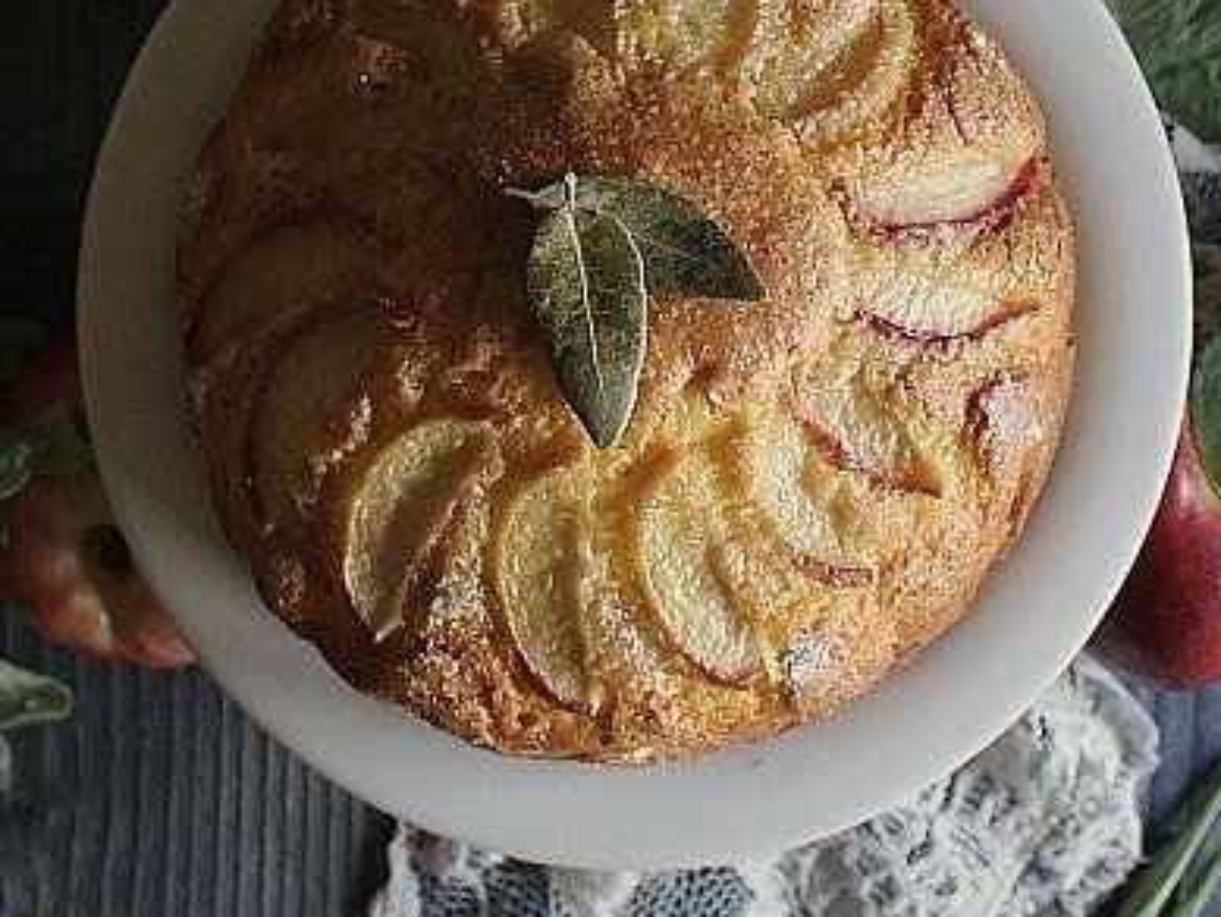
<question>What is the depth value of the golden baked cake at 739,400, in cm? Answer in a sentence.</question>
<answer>Looking through the camera, the golden baked cake at 739,400 is about 91.7 centimeters away.</answer>
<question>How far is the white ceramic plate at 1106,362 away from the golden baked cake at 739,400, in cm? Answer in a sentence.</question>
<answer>The estimated distance from the golden baked cake at 739,400 to the white ceramic plate at 1106,362 is 10.9 centimeters.</answer>
